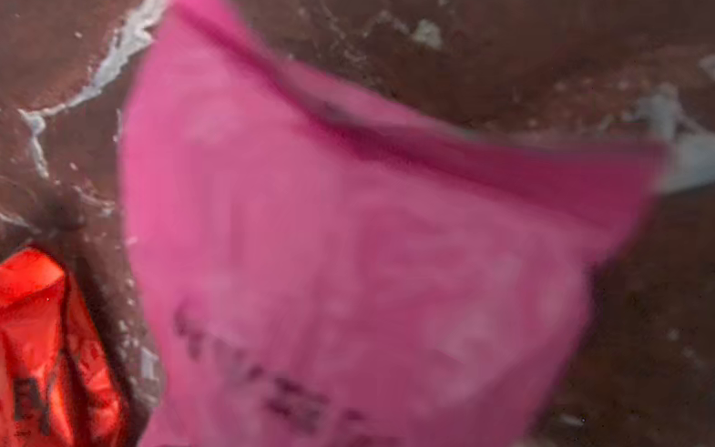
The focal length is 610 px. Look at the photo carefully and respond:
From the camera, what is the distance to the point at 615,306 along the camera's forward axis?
10.4 cm

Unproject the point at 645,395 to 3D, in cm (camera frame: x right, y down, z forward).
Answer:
(4.3, 2.4, 10.6)

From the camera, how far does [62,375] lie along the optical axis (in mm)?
135

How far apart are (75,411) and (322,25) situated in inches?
3.81

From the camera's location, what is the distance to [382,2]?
0.10 meters

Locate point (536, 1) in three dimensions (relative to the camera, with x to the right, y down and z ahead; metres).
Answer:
(0.027, -0.032, 0.094)

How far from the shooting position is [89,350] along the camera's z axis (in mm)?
139

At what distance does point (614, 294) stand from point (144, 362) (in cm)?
9.9

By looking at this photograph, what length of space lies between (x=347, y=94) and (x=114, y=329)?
0.261 feet

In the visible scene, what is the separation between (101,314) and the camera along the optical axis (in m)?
0.14

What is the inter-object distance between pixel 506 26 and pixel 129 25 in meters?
0.07

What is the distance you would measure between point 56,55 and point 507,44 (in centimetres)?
9.6

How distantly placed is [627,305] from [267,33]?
72 mm

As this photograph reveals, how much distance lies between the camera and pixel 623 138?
0.10m

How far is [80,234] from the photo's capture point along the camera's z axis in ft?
0.46

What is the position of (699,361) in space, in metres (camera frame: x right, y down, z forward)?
(0.049, 0.018, 0.102)

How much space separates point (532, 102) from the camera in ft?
0.32

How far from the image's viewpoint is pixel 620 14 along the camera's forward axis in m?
0.09
